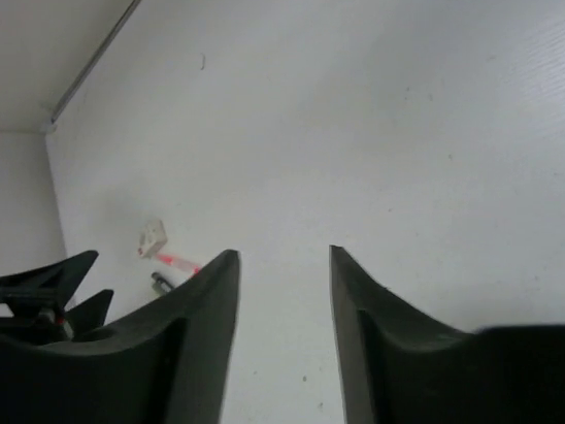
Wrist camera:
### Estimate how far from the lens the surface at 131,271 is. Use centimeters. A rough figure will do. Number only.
60

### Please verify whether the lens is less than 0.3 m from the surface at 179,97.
Nope.

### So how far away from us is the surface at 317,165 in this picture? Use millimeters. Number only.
350

